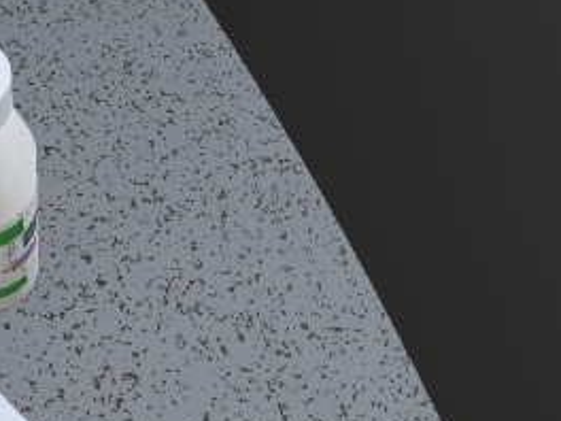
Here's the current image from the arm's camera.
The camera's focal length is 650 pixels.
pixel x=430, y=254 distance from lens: 0.761 meters
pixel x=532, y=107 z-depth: 0.575 meters
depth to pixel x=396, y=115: 0.743 meters
